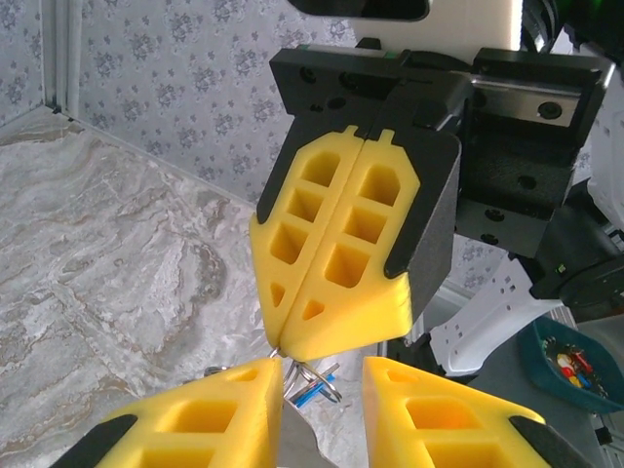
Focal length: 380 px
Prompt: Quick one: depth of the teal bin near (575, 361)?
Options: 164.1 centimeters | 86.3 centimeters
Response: 86.3 centimeters

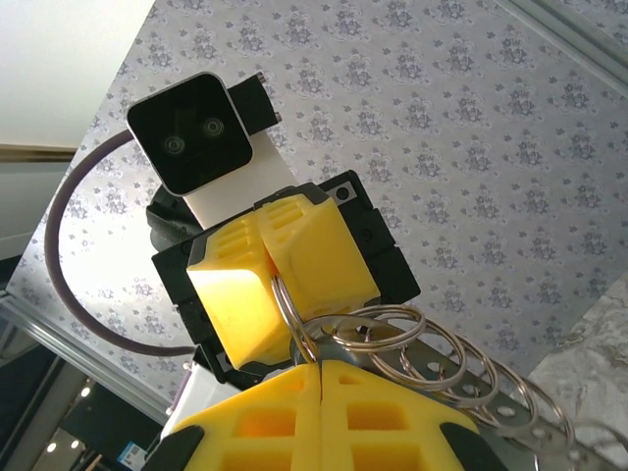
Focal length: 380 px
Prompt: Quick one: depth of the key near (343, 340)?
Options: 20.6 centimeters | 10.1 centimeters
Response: 10.1 centimeters

